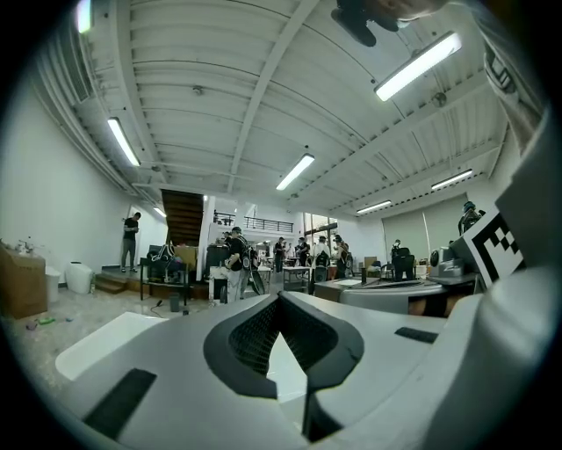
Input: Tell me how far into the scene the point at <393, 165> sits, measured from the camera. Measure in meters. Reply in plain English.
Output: From the viewpoint of this photo, the point at <393, 165> is 2.2m away.
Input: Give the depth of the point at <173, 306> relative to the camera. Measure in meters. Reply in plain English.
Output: In camera coordinates, the point at <173, 306> has a depth of 1.6m.
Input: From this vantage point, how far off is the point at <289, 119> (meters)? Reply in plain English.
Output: The camera is separated from the point at <289, 119> by 1.5m.
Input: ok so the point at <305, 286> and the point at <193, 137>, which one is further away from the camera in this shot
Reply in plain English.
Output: In this photo, of the point at <305, 286> and the point at <193, 137>, the more distant one is the point at <305, 286>.
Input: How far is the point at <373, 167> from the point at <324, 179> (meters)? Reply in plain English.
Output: distance from the point at <373, 167> to the point at <324, 179> is roughly 1.1m
